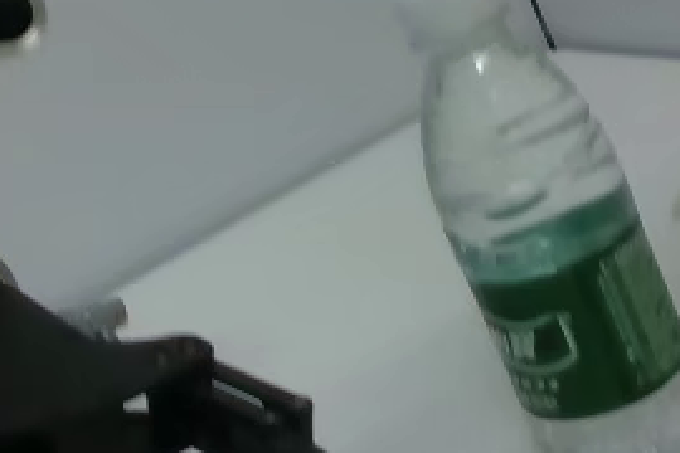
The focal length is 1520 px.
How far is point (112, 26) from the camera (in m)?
0.900
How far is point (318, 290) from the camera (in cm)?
78.6
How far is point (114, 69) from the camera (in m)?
0.906
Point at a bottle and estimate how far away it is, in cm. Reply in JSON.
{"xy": [525, 177], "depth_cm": 46.9}
